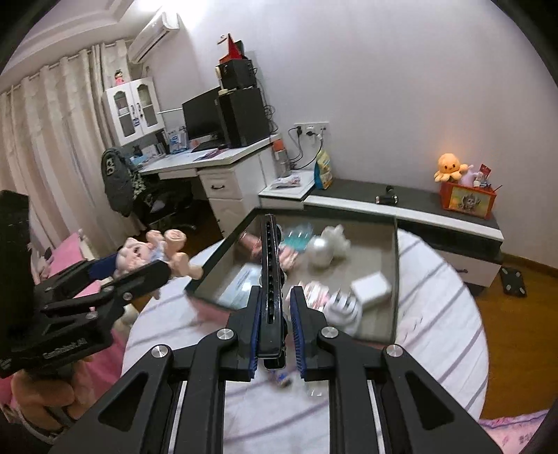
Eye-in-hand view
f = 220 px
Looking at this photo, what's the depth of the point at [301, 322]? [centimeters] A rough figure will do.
Its depth is about 9 cm.
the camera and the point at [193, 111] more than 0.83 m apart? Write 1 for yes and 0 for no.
1
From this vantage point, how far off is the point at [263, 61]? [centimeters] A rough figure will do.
The point at [263, 61] sits about 109 cm away.
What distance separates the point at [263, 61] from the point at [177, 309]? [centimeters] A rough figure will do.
153 cm or so.
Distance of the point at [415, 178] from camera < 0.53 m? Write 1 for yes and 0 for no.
0
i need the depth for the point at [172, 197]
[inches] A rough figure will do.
Close to 68 in.
